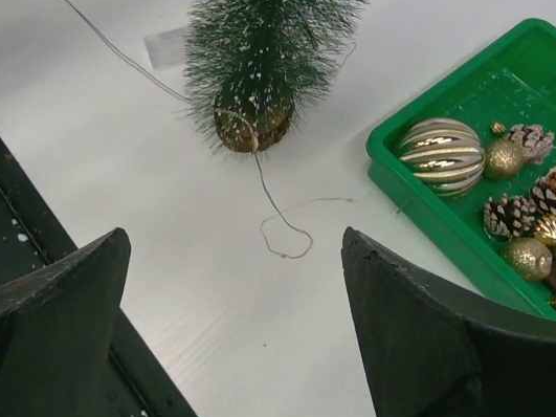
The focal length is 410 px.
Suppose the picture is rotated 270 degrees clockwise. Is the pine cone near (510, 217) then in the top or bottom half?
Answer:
top
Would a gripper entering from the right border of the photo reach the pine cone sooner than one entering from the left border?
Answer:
yes
